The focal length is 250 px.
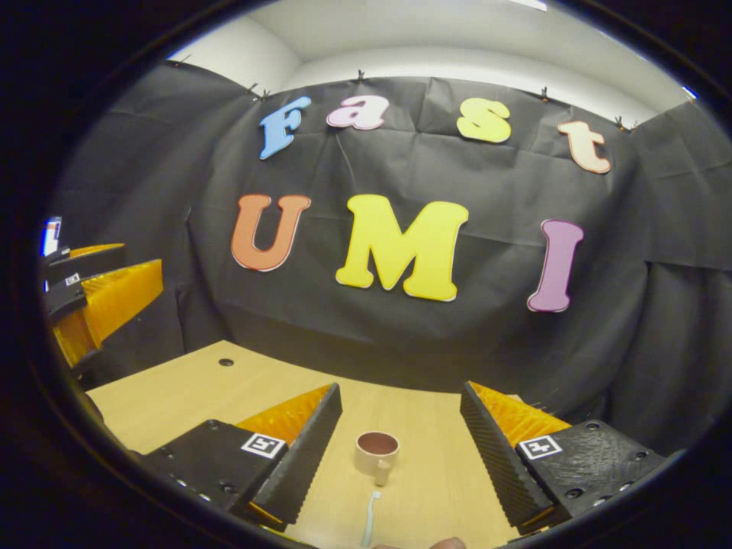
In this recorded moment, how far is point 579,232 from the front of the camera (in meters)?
0.51

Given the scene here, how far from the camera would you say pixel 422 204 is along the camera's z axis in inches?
25.81

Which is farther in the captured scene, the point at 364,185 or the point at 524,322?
the point at 364,185

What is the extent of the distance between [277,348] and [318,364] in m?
0.17

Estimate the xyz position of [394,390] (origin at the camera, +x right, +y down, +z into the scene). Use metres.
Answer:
(0.076, 0.406, 0.677)

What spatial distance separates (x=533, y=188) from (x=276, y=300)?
2.974 ft

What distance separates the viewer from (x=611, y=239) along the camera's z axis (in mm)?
467

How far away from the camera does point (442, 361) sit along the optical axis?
66.0 centimetres

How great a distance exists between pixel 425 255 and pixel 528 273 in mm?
290

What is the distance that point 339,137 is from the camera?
2.422 ft

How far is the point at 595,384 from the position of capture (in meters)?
0.47

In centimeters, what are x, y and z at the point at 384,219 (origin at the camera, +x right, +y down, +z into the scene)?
(5.0, -17.9, 68.5)

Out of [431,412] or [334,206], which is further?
[334,206]

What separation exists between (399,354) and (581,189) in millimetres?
840

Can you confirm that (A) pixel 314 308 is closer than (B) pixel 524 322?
No

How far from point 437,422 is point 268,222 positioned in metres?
0.87

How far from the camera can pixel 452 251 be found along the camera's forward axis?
62.7 cm

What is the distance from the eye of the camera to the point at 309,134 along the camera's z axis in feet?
2.54

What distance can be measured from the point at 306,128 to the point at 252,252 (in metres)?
0.57

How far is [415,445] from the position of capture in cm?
41.8

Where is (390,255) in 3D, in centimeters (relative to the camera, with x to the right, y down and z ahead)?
(6.8, -5.9, 67.9)
